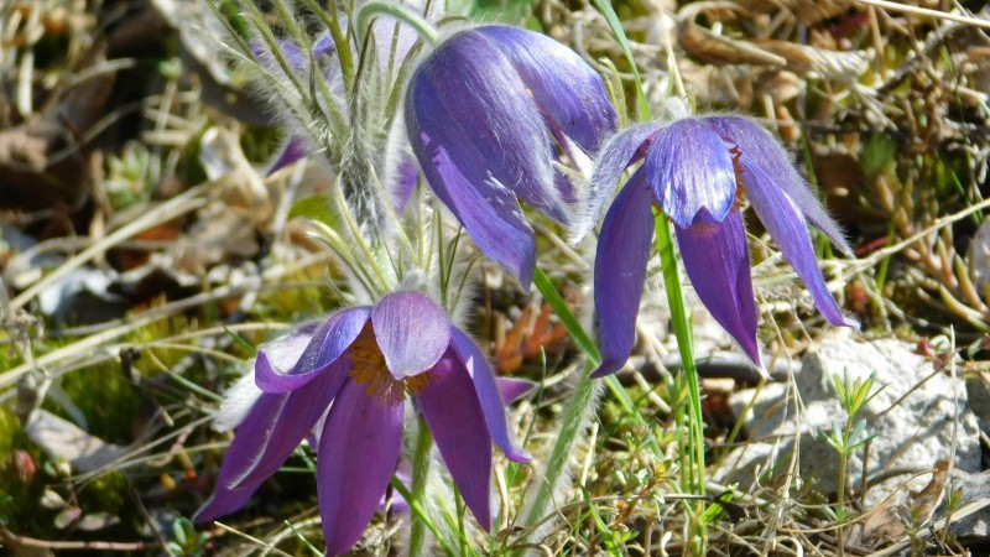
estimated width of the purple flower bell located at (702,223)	4.4 cm
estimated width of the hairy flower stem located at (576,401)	0.4 cm
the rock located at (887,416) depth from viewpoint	36.5 cm
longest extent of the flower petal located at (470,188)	3.9 cm
